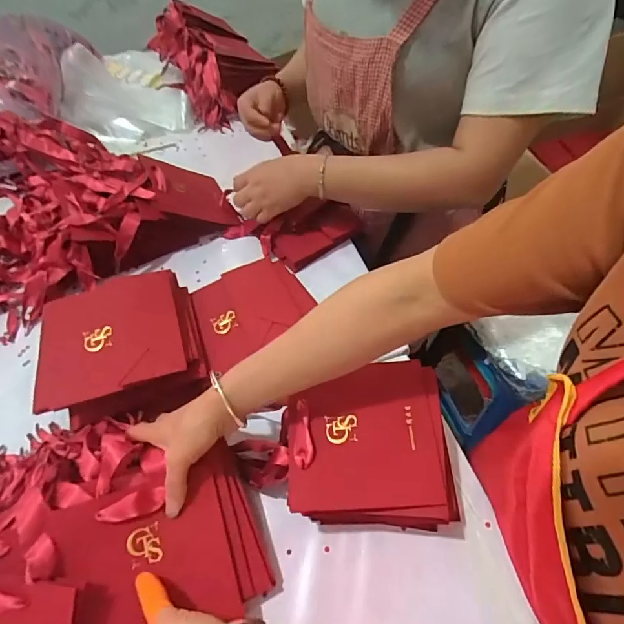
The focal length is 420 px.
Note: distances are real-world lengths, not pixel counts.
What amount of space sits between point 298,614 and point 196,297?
0.365m

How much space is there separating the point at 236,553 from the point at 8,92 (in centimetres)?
79.8

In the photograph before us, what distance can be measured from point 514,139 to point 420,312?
0.315 m

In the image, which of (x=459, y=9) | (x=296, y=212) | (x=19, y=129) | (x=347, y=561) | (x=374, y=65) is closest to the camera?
(x=347, y=561)

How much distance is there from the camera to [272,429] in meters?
0.485

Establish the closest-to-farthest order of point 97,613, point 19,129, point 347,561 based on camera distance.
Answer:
point 97,613 → point 347,561 → point 19,129

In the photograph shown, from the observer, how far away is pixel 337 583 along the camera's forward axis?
40.2 cm

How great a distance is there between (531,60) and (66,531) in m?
0.647

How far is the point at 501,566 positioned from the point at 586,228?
0.349 metres

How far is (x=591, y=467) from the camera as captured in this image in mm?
191

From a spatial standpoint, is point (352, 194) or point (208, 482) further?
point (352, 194)

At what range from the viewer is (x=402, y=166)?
0.532 metres

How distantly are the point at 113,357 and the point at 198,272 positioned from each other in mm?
206

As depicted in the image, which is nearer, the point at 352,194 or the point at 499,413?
the point at 352,194

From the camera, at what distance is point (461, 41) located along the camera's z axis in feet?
1.535

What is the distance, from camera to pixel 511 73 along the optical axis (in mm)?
457

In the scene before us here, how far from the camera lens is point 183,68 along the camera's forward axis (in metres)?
0.887

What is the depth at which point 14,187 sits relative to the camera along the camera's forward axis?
773mm

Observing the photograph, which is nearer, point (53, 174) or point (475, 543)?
point (475, 543)

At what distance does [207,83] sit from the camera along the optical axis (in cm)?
82.5

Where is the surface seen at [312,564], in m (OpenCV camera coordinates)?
(0.000, 0.249, 0.409)

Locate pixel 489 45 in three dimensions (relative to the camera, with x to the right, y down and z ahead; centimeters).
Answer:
(19.6, -29.4, 45.8)

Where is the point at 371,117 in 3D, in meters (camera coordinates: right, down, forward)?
(0.080, -0.264, 0.565)
